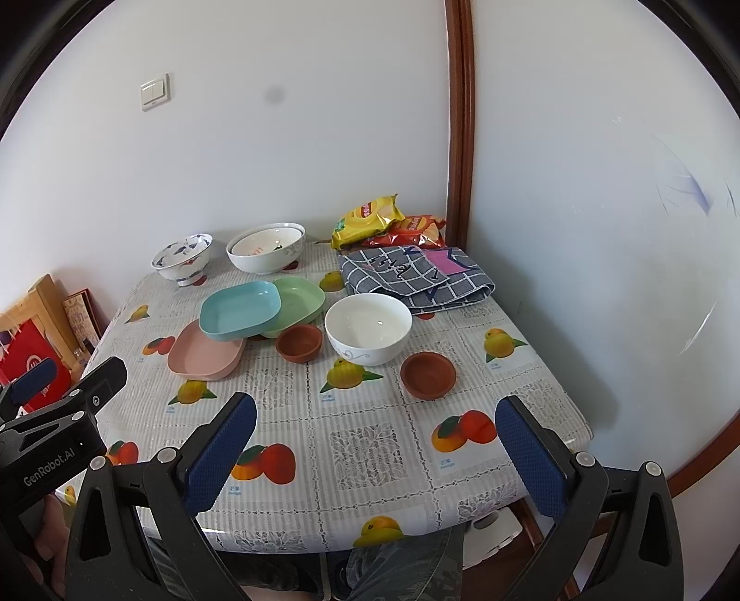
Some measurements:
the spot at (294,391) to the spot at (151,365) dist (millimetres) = 297
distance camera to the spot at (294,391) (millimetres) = 368
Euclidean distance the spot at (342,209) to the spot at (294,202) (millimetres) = 131
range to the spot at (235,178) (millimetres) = 615
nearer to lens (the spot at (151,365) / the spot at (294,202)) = spot at (151,365)
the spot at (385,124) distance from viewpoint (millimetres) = 624
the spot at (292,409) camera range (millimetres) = 345
